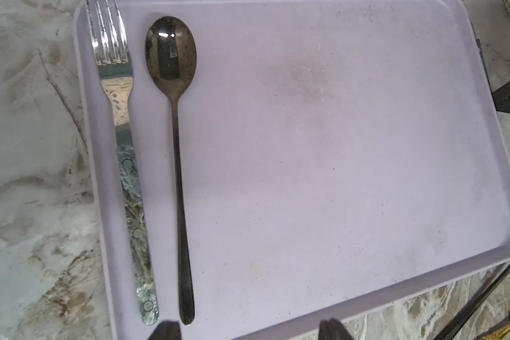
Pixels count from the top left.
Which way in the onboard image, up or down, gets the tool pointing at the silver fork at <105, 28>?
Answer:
up
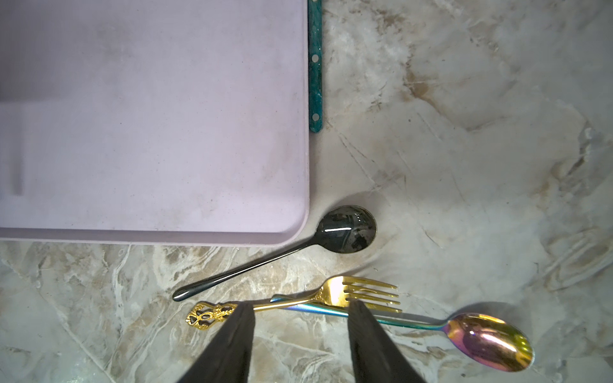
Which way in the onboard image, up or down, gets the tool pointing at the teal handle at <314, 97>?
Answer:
up
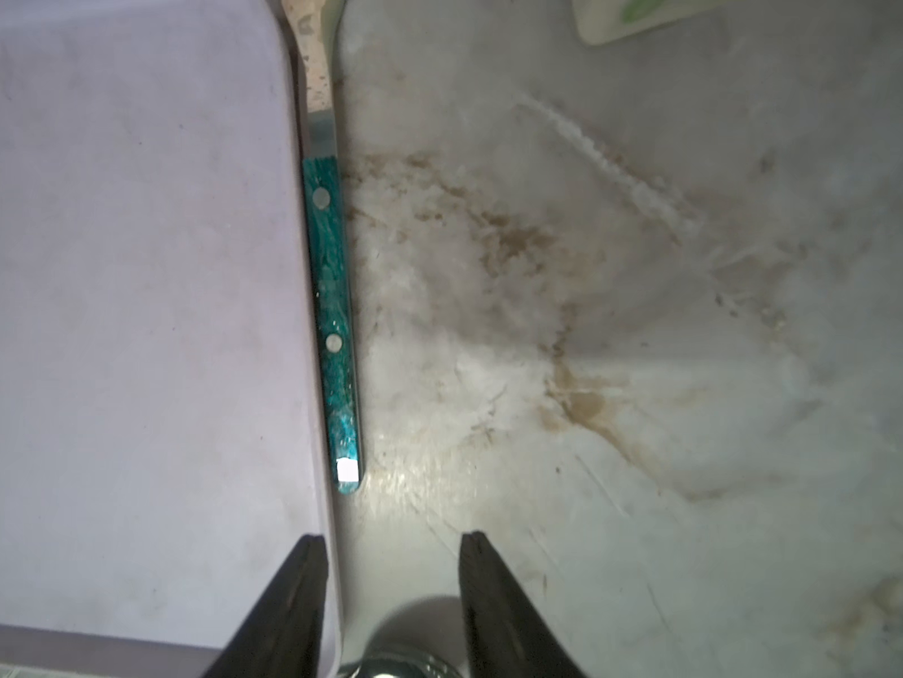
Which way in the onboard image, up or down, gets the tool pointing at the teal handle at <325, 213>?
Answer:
up
